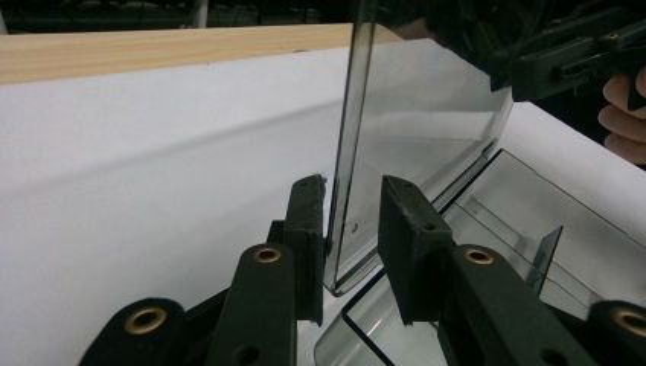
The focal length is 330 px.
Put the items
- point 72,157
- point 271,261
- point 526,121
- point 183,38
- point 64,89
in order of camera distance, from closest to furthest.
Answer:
point 271,261 < point 72,157 < point 64,89 < point 183,38 < point 526,121

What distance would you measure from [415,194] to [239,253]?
9.8cm

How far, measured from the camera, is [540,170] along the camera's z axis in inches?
12.72

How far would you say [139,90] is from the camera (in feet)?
0.712

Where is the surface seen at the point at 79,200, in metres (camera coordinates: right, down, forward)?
(-0.111, 0.008, 0.151)

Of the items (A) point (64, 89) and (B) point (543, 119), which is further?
(B) point (543, 119)

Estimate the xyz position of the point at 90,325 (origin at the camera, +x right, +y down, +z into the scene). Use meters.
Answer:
(-0.084, 0.052, 0.118)

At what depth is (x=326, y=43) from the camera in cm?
42.8

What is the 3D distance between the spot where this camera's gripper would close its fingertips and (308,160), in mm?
113

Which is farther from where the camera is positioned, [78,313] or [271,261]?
[78,313]

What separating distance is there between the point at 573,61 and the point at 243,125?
19.5 centimetres

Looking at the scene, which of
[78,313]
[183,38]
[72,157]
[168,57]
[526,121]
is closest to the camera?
[78,313]

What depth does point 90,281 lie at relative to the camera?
0.128m

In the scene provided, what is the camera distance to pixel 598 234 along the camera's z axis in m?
0.273

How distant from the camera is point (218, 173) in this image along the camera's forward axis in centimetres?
18.9

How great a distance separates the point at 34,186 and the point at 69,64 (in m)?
0.140

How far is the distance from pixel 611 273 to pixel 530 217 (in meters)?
0.064

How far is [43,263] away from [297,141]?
0.153 metres

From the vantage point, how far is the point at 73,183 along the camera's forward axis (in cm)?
15.5

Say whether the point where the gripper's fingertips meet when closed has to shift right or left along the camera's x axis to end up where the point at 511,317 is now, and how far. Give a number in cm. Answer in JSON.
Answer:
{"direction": "right", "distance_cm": 2.0}

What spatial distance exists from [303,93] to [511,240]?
19.4cm

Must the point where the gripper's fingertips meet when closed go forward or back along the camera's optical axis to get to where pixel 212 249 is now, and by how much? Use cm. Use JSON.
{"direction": "forward", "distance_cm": 4.2}

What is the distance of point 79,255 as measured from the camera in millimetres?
134

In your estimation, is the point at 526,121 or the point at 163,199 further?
the point at 526,121

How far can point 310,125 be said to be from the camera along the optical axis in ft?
0.825

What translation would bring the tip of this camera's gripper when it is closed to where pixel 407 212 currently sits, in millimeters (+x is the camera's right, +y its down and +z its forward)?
(11, 1, -31)

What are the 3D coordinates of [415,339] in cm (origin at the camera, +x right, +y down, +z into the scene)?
(4.4, 7.3, 15.3)
